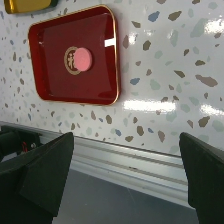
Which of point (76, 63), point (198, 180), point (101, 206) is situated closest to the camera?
point (198, 180)

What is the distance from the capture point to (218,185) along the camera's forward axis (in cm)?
8.1

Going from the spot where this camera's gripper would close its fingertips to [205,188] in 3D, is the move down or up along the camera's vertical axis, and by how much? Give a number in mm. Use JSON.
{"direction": "down", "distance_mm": 22}

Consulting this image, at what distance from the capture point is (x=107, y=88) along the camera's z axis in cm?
35.0

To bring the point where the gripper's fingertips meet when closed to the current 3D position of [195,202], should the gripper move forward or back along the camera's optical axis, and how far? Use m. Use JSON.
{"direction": "back", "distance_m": 0.039}

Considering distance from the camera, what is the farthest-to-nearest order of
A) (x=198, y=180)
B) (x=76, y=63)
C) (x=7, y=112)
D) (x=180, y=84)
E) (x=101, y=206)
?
1. (x=7, y=112)
2. (x=101, y=206)
3. (x=76, y=63)
4. (x=180, y=84)
5. (x=198, y=180)

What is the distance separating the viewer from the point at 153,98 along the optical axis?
300 millimetres

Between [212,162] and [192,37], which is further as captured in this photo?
[192,37]

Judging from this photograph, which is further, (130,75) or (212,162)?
(130,75)

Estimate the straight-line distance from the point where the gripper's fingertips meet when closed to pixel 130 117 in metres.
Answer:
0.19

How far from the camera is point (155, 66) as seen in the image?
28.6 cm

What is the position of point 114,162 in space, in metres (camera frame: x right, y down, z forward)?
(0.005, 0.104, 0.381)

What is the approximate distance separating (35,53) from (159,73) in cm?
30.2

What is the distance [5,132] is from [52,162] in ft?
1.83

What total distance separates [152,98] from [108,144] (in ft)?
0.46

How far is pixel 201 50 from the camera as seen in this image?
0.24m

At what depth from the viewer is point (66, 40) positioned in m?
0.38

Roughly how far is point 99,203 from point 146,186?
0.15m

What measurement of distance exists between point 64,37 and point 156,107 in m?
0.24

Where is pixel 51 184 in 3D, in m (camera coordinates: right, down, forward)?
(-0.035, 0.042, 0.109)

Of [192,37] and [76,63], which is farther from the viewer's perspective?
[76,63]

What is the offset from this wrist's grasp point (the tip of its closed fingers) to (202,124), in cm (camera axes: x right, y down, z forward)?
(12.3, -0.3, 11.3)

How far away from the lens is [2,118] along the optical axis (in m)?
0.64

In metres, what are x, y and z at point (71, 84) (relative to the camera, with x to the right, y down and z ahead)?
(-0.085, -0.059, 0.404)

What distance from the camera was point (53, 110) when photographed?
0.47 metres

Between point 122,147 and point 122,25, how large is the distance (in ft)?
0.72

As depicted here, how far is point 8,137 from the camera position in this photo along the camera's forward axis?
545 mm
